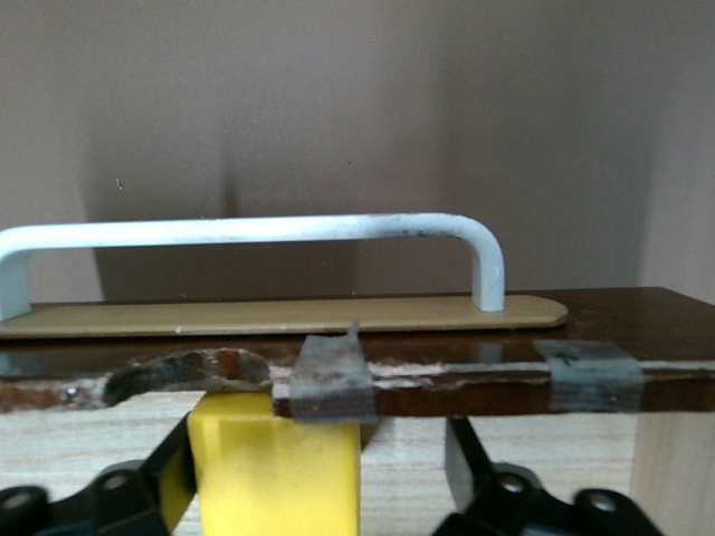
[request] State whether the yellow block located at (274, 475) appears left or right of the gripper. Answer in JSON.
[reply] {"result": "left"}
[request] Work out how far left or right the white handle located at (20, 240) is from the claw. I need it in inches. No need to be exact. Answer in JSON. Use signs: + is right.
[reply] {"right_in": -4}
